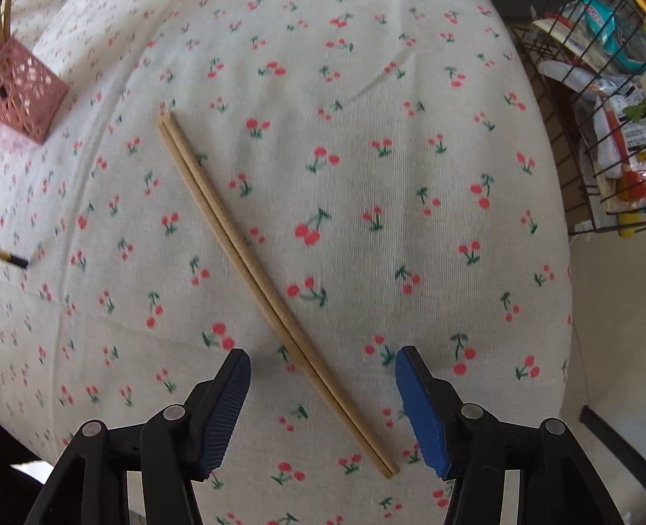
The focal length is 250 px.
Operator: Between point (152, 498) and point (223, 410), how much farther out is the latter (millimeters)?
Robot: Approx. 44 millimeters
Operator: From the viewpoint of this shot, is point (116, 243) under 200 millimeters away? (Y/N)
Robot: Y
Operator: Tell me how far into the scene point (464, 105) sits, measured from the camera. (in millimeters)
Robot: Approx. 139 millimeters
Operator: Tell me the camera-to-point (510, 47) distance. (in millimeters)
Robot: Approx. 143 millimeters
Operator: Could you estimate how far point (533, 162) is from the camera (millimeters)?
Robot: Approx. 134 millimeters
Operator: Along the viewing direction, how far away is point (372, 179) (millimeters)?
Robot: Approx. 138 millimeters
